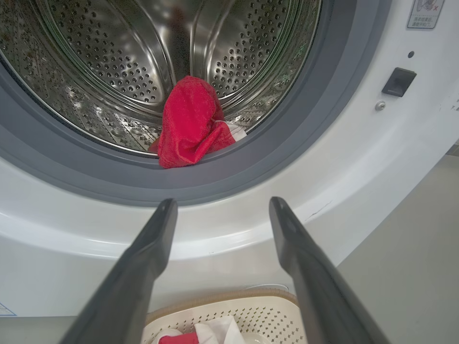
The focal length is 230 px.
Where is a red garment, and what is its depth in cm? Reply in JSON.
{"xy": [196, 134], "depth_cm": 28.3}
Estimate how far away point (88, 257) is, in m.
0.287
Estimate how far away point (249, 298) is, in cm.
39.3
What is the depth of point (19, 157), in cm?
20.2
